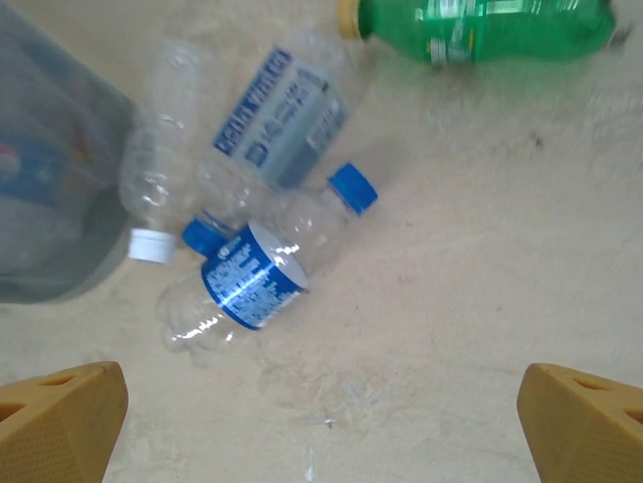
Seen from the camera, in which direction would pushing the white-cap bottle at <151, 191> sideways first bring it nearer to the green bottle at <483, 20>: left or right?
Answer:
Right
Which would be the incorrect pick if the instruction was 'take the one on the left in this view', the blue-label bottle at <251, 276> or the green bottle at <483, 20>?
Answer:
The green bottle
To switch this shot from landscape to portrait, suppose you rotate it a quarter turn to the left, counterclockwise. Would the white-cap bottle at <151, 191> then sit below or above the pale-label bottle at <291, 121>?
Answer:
Below
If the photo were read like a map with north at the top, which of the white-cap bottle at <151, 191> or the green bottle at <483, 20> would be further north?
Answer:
The green bottle
